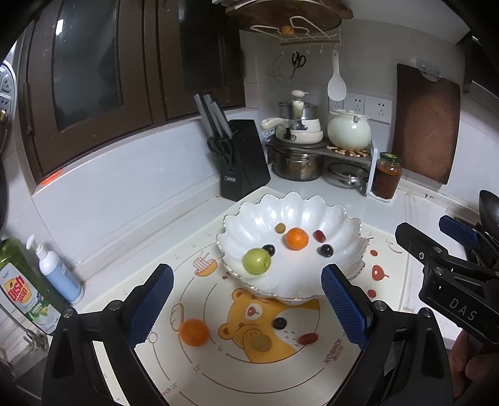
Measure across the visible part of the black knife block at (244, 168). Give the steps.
Real span ≈ 22.5 cm
Edges: (243, 119), (245, 196)
Apparent span = √((245 - 243)² + (196 - 119)²) = 77 px
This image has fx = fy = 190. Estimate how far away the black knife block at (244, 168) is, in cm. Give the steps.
Depth = focal length · real span / apparent span = 190 · 22.5 / 77 = 55.5 cm
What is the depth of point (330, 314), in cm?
26.6
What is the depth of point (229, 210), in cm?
54.6
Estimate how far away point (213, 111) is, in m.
0.41
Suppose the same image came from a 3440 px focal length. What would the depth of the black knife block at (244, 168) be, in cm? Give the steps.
Depth = focal length · real span / apparent span = 3440 · 22.5 / 77 = 1005.2 cm
